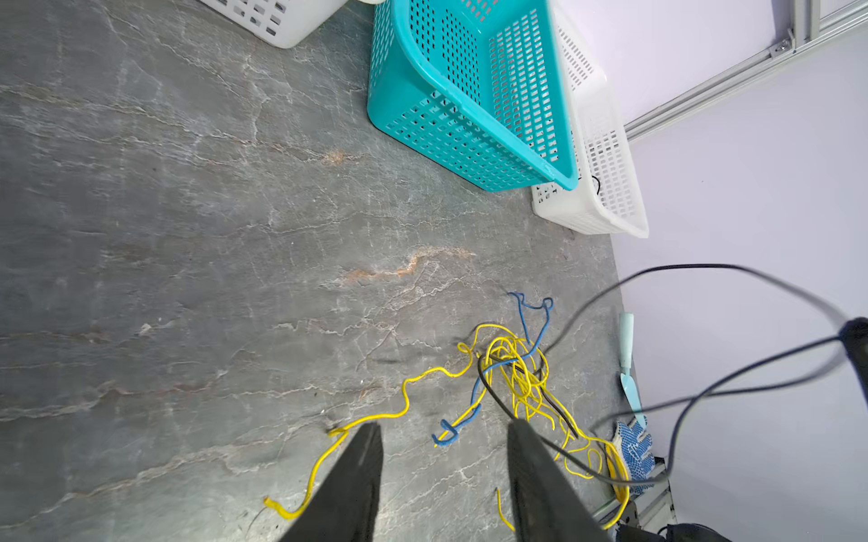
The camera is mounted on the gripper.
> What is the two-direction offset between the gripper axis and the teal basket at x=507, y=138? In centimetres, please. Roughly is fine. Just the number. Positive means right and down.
+6, -6
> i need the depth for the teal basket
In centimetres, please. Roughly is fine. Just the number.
27
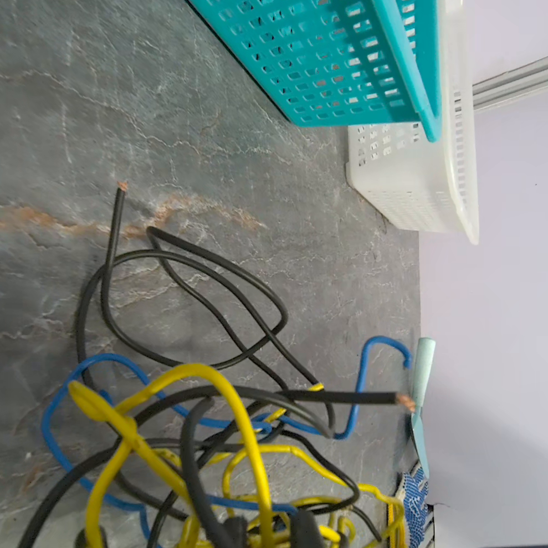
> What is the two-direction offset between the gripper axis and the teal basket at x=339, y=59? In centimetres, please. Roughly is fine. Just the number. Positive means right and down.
+5, -12
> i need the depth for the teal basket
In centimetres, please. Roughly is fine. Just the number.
22
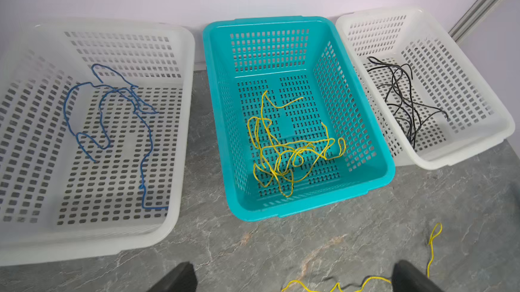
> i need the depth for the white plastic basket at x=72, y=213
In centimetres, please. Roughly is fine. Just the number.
32
